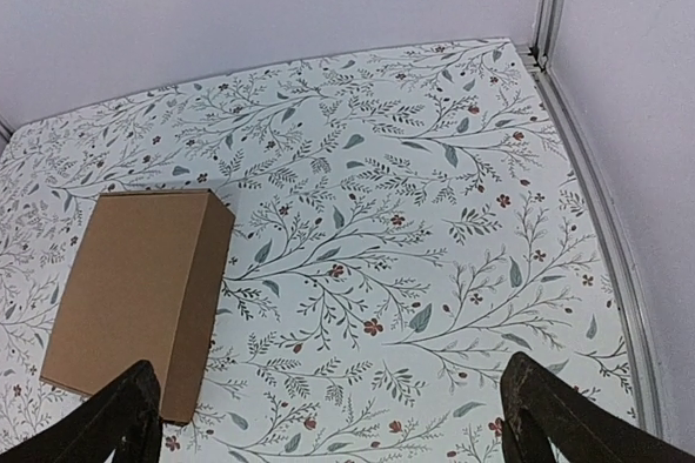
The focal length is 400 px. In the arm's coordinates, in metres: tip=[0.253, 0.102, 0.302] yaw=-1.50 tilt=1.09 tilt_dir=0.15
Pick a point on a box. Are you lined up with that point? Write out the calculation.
Box: at (141, 292)
Spot straight below the gripper: (375, 424)
Error right in the picture ≈ -0.237 m
Error up in the picture ≈ 0.127 m
Picture right, in the arm's axes = (cos(yaw), sin(yaw)) = (cos(-1.50), sin(-1.50)) = (0.071, -0.997)
Picture up, in the arm's axes = (-sin(yaw), cos(yaw)) = (0.997, 0.071)
Move = error right × picture right + error up × picture up = -0.237 × (0.071, -0.997) + 0.127 × (0.997, 0.071) = (0.110, 0.245) m
Goal = tip + move = (0.253, 0.102) + (0.110, 0.245) = (0.363, 0.347) m
Distance to move = √(0.110² + 0.245²) = 0.269 m
Lined up (within 0.02 m)? 0.269 ≥ 0.02, so no
